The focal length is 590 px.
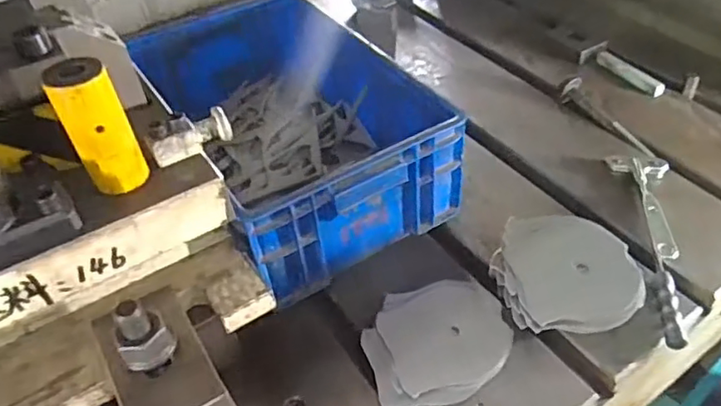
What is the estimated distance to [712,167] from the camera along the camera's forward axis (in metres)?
0.972

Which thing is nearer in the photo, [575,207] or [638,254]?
[638,254]

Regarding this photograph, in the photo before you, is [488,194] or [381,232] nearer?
[381,232]

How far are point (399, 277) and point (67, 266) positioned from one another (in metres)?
0.411

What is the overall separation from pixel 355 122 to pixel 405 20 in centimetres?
45.0

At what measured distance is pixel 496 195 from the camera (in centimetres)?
91.5

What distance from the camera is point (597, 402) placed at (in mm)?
664

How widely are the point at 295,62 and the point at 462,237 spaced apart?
450mm

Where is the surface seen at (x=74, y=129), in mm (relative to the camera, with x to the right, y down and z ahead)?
(-249, -65, 535)

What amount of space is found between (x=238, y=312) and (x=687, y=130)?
831mm

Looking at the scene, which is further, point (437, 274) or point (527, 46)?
point (527, 46)

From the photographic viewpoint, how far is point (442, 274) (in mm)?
802

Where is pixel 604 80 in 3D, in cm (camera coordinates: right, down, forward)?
(46.7, -23.4, 108.4)

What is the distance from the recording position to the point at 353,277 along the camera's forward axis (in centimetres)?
81.7

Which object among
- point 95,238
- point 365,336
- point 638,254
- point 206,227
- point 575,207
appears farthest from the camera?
point 575,207

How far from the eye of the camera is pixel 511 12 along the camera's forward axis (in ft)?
4.297

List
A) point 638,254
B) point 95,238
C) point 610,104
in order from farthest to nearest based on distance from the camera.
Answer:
point 610,104 > point 638,254 > point 95,238

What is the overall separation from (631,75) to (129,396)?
99.7 cm

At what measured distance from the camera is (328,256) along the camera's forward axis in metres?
0.759

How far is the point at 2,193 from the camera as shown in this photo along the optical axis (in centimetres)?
52.6

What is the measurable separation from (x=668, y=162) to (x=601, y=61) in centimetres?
30.1

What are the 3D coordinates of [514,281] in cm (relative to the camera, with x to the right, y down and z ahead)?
(18.1, 9.2, 67.7)

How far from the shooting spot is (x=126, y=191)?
0.585 meters
